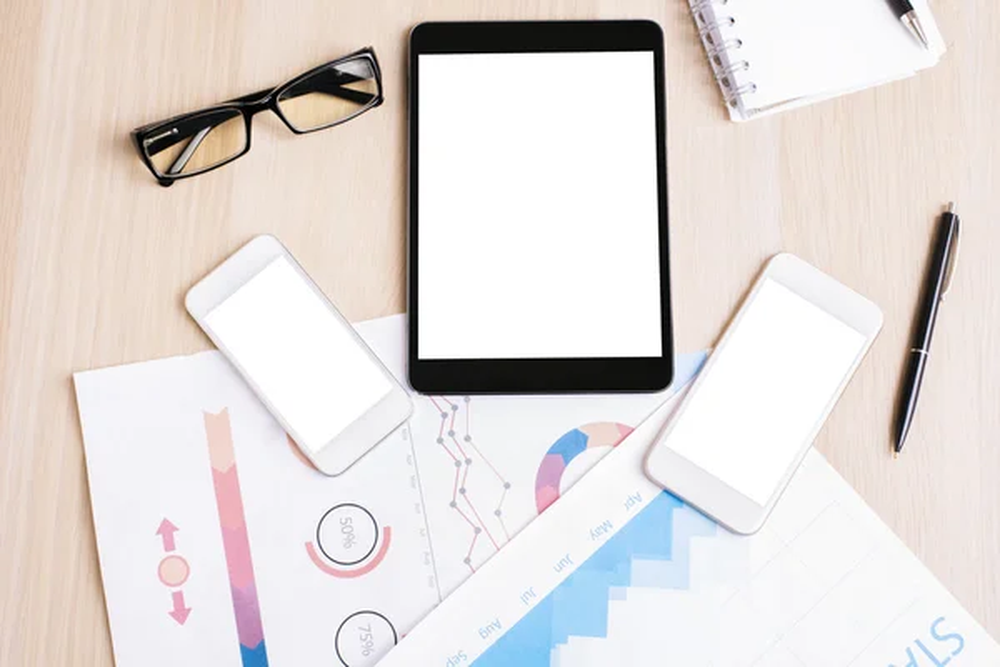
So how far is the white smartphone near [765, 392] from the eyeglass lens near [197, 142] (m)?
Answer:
Approx. 0.331 metres.
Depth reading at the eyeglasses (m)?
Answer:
Approx. 0.714 metres.
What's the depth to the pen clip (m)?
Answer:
Approx. 0.704 metres.
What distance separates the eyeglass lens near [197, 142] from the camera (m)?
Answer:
Approx. 0.714 metres.
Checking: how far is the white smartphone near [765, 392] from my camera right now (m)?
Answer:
Approx. 0.690 metres.
